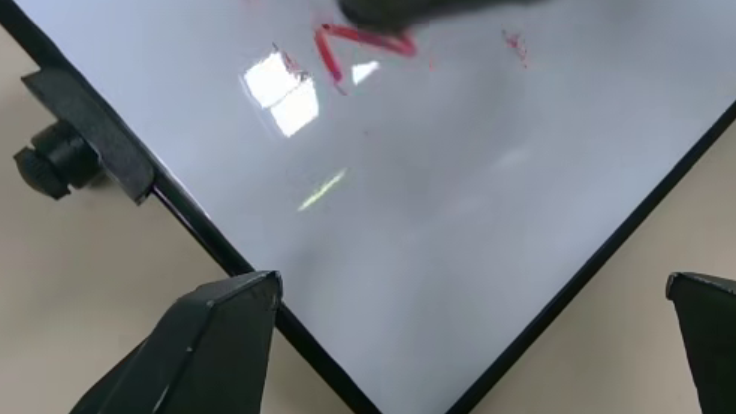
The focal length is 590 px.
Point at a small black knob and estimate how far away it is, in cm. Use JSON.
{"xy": [59, 163], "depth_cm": 12.1}
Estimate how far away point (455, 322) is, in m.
0.15
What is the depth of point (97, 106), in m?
0.12
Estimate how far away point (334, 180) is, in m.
0.14
